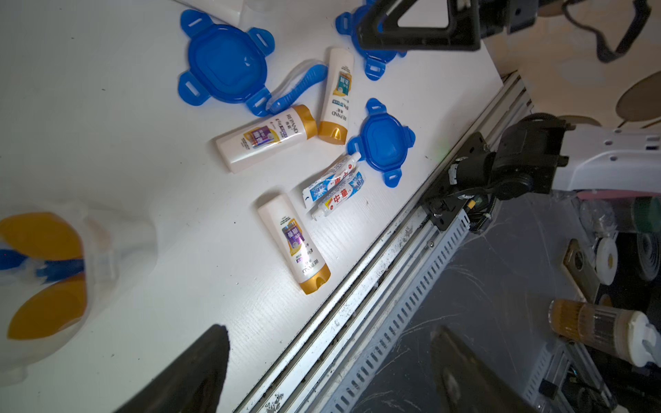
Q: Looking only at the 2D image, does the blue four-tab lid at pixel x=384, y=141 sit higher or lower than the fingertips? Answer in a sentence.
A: In the 2D image, the blue four-tab lid at pixel x=384, y=141 appears higher than the fingertips.
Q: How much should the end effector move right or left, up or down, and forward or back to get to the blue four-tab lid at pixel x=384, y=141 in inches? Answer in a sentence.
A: The TCP reaches the blue four-tab lid at pixel x=384, y=141 after a tool-frame translation of 3.3 inches right, 0.5 inches up and 11.5 inches forward.
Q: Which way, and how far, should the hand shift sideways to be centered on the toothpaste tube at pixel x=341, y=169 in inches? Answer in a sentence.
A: The TCP must translate sideways to align with the toothpaste tube at pixel x=341, y=169, by 0.6 inches right.
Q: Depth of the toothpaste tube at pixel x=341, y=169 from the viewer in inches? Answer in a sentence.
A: From the look of it, the toothpaste tube at pixel x=341, y=169 is 12.3 inches from the camera.
